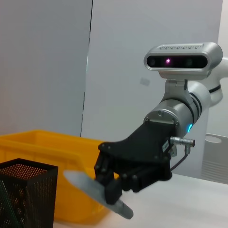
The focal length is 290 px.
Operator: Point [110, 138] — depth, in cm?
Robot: Point [110, 138] sits about 97.1 centimeters away.
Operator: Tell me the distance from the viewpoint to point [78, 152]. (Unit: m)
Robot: Somewhere near 0.606 meters.
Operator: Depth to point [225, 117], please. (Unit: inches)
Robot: Around 96.3 inches.
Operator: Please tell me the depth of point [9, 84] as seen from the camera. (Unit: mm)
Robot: Looks like 635 millimeters.
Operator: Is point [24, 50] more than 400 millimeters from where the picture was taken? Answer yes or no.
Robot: yes
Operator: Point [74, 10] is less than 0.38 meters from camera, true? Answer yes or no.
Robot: no
